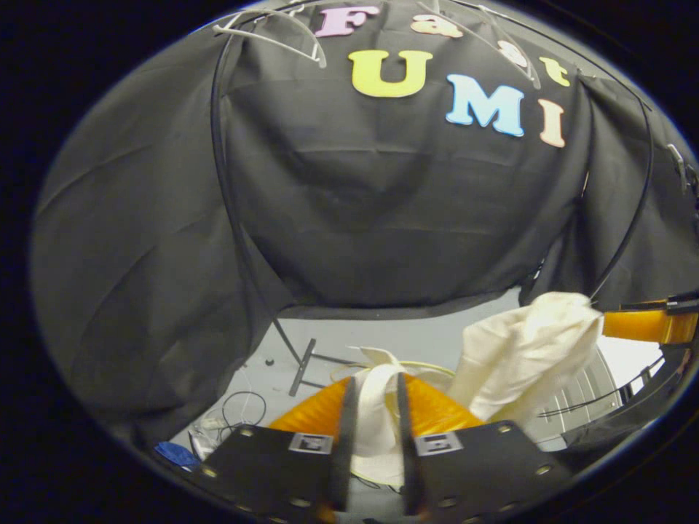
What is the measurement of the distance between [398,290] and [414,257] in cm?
23.1

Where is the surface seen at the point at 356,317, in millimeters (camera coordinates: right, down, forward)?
(32, 329, 1177)

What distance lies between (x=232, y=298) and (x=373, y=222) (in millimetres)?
697

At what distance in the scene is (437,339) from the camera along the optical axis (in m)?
1.021

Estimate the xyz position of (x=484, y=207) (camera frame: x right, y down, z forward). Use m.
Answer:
(0.524, -0.247, 0.778)

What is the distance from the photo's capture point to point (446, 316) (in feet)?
3.758

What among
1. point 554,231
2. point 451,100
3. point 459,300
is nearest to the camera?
point 451,100

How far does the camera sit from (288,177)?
771 millimetres

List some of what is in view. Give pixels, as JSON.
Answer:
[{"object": "black rack", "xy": [221, 182]}, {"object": "cream garment", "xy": [374, 415]}]

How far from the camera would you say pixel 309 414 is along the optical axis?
0.092 m

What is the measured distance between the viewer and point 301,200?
32.51 inches

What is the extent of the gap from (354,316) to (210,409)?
0.965 metres

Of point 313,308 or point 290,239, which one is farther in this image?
point 313,308

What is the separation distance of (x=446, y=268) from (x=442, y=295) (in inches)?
8.20

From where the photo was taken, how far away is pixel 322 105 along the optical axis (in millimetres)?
600

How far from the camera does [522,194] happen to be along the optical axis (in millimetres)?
704

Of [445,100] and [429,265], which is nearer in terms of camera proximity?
[445,100]

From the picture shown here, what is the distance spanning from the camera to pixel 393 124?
63.0 cm
